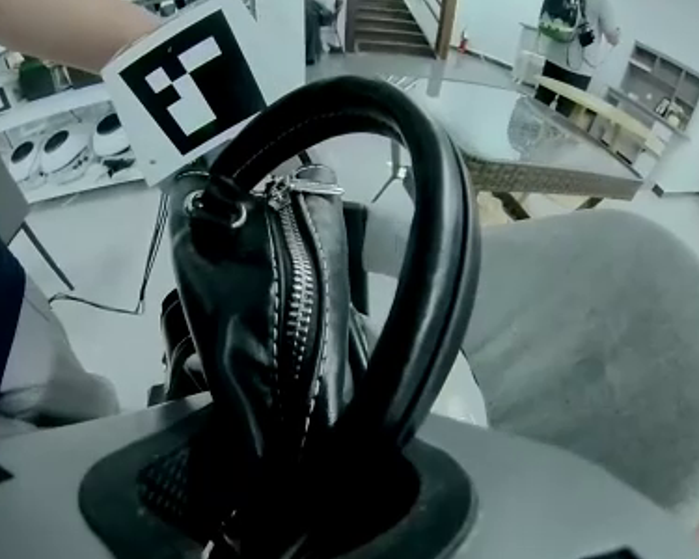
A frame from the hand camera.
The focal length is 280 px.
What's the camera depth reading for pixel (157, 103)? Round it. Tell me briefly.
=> Its depth is about 9 cm.
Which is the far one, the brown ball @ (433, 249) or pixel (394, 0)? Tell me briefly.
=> I don't see the brown ball anywhere in the frame.
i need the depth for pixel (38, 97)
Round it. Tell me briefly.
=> Approximately 75 cm.
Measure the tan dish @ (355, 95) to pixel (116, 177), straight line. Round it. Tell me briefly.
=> I don't see a tan dish.
